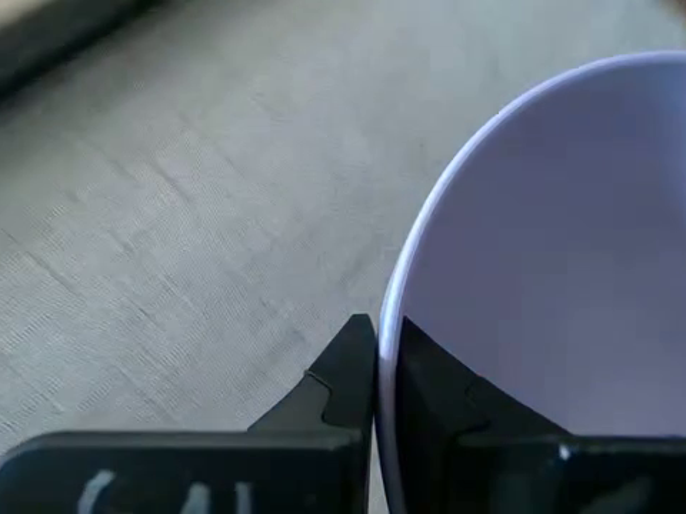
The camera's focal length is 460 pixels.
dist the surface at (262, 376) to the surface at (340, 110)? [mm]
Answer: approx. 117 millimeters
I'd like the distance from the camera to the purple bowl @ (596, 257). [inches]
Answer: approx. 5 inches
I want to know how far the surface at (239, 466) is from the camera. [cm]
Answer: approx. 3 centimeters
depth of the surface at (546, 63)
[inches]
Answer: approx. 10 inches
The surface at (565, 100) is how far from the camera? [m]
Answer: approx. 0.11 meters
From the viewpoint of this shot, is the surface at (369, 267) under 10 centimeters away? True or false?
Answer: false
